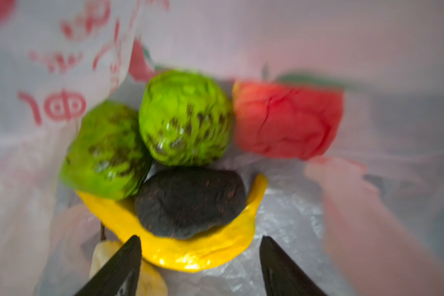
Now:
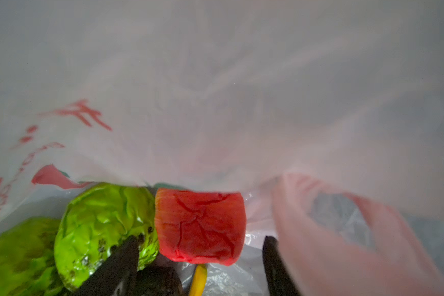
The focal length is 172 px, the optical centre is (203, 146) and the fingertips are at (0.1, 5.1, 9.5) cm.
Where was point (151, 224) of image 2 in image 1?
[230, 110]
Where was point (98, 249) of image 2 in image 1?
[186, 113]
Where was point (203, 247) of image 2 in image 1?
[290, 130]
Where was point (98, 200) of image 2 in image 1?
[181, 76]
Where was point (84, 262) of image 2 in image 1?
[172, 124]
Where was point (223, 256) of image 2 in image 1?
[313, 139]
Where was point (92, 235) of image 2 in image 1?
[180, 100]
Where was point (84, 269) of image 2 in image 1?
[172, 131]
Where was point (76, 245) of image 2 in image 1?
[165, 107]
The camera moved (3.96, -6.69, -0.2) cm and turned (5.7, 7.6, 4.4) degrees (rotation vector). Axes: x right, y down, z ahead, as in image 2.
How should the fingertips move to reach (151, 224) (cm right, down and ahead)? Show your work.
Same point in image 1: (230, 110)
Lens distortion: small
Corrected for the turn = (230, 110) rotated by (-5.7, -7.6, -4.4) degrees = (205, 127)
Shift in y = 127 - 224 = -97 px
Pixels from centre = 127 - 146 = -19 px
Depth = (focal length · move down - pixels from centre · move ahead) / shift = (172 · (-6.69) - (-19) · (-0.2)) / (-97) = (-1150.68 - 3.8) / (-97) = -1154.48 / (-97) = 11.9 cm
Right of the camera ≈ -3.6 cm
Down from the camera ≈ 5.1 cm
Offset = (right, down, depth) - fingertips = (-3.6, 5.1, 11.9) - (0.1, 5.1, 9.5) = (-3.7, 0.0, 2.4) cm
If I closed now, would that point be between the fingertips? no
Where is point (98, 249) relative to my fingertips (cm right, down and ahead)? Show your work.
Same point in image 1: (186, 113)
Lens distortion: small
Corrected for the turn = (186, 113) rotated by (-5.7, -7.6, -4.4) degrees = (161, 132)
Shift in y = 132 - 249 = -117 px
Pixels from centre = 132 - 146 = -14 px
Depth = (focal length · move down - pixels from centre · move ahead) / shift = (172 · (-6.69) - (-14) · (-0.2)) / (-117) = (-1150.68 - 2.8) / (-117) = -1153.48 / (-117) = 9.9 cm
Right of the camera ≈ -6.0 cm
Down from the camera ≈ 5.6 cm
Offset = (right, down, depth) - fingertips = (-6.0, 5.6, 9.9) - (0.1, 5.1, 9.5) = (-6.1, 0.5, 0.4) cm
If I closed now, would that point be between the fingertips? no
